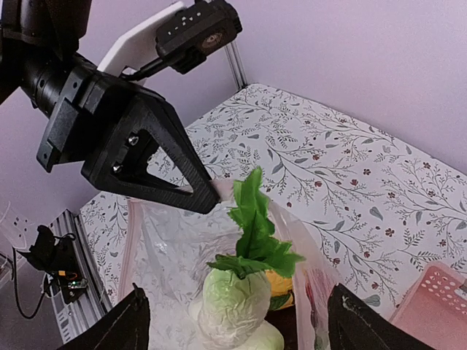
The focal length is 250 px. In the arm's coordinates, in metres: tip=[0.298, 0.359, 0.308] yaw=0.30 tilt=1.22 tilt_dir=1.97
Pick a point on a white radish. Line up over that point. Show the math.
White radish: at (233, 299)
Spot straight below the gripper: (290, 345)
Offset right in the picture ≈ -0.014 m
Offset up in the picture ≈ 0.013 m
Picture right, in the arm's axes = (cos(yaw), sin(yaw)) = (cos(0.30), sin(0.30)) = (0.955, 0.296)
Picture up, in the arm's axes = (-sin(yaw), cos(yaw)) = (-0.296, 0.955)
Move = offset right · picture right + offset up · picture up = -0.014 · (0.955, 0.296) + 0.013 · (-0.296, 0.955) = (-0.017, 0.008) m
Goal = tip + move = (0.298, 0.359) + (-0.017, 0.008) = (0.281, 0.367) m
Length of the move = √((-0.017)² + 0.008²) = 0.019 m
Already lined up (within 0.02 m)? 0.019 < 0.02, so yes
